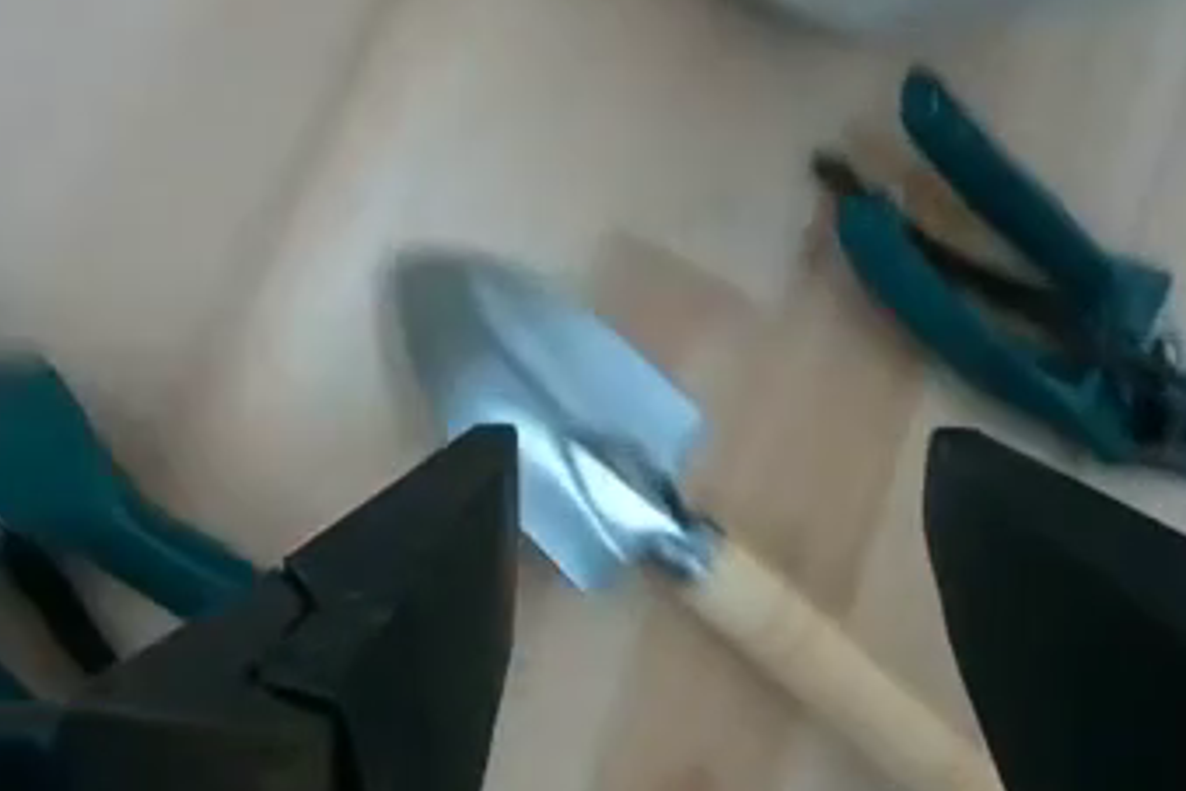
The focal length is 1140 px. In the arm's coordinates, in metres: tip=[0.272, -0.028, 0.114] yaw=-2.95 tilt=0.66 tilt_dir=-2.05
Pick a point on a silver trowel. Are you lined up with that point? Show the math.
Silver trowel: pixel (519, 358)
Going straight down, the gripper lands at: (423, 466)
Offset right in the picture ≈ 0.017 m
Offset up in the picture ≈ 0.020 m
Picture right, in the arm's axes = (cos(yaw), sin(yaw)) = (cos(-2.95), sin(-2.95)) = (-0.982, -0.190)
Picture up, in the arm's axes = (-sin(yaw), cos(yaw)) = (0.190, -0.982)
Move = offset right · picture right + offset up · picture up = 0.017 · (-0.982, -0.190) + 0.020 · (0.190, -0.982) = (-0.013, -0.023) m
Goal = tip + move = (0.272, -0.028) + (-0.013, -0.023) = (0.259, -0.051) m
Length of the move = √((-0.013)² + (-0.023)²) = 0.026 m
Lined up (within 0.02 m)? 0.026 ≥ 0.02, so no
